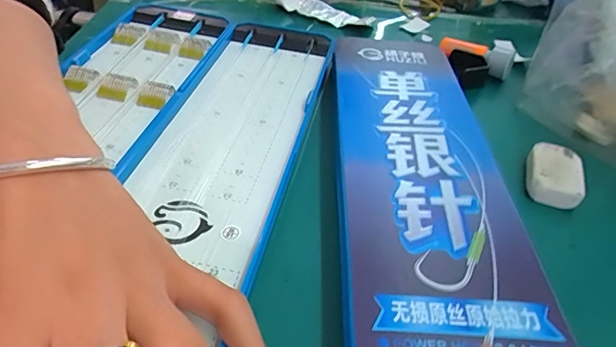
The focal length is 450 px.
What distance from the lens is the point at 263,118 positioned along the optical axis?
300 mm

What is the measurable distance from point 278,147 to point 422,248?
0.11 meters

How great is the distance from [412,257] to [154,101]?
19.8 cm

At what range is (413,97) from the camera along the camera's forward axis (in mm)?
303

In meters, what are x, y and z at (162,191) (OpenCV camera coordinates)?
(-0.078, 0.010, 0.243)

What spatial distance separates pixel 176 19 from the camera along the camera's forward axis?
1.294 ft

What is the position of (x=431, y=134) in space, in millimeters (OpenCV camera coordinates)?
(74, -23, 271)

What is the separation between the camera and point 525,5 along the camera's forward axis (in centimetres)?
52.9

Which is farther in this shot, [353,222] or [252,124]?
[252,124]

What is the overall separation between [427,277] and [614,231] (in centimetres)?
21.6

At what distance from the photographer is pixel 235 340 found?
6.67 inches

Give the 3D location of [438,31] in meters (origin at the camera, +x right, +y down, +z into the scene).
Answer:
(0.130, -0.141, 0.452)

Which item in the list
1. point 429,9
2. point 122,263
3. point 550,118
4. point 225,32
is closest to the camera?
point 122,263

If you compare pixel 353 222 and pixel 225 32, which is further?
pixel 225 32

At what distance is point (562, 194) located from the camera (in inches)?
10.32

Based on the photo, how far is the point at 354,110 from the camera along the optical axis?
0.29 meters

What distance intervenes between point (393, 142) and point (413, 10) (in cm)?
27.5

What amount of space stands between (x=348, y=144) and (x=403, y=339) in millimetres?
117

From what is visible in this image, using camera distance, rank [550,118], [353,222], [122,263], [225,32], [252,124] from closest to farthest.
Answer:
[122,263] → [353,222] → [252,124] → [550,118] → [225,32]

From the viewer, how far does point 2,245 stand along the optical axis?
15.1 centimetres

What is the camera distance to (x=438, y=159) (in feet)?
0.83

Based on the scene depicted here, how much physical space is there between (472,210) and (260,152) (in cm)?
12.4
